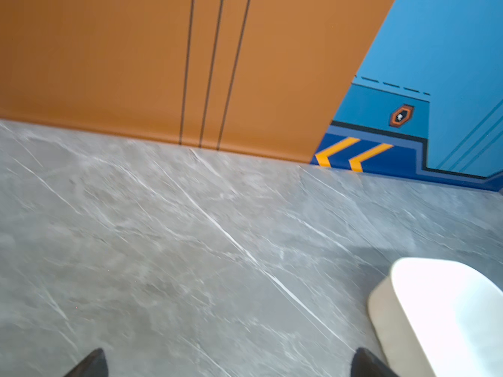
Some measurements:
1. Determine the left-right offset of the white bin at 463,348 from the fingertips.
291 mm to the right.
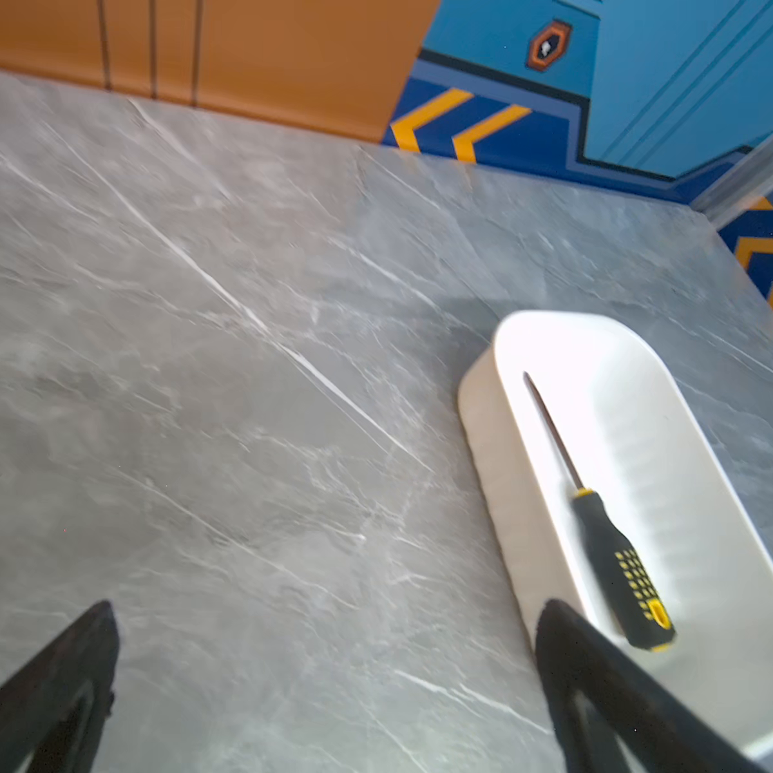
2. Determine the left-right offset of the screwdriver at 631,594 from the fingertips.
187 mm to the right.
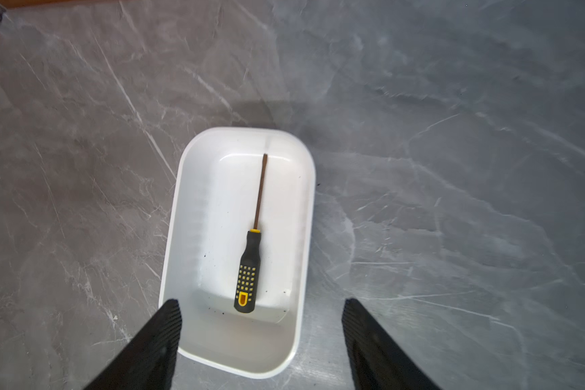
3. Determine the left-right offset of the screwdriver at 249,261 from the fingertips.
25 mm to the left.
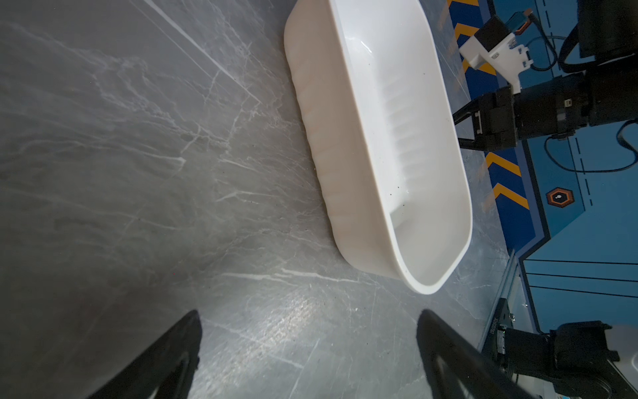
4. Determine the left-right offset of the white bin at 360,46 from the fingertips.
50 mm to the right.
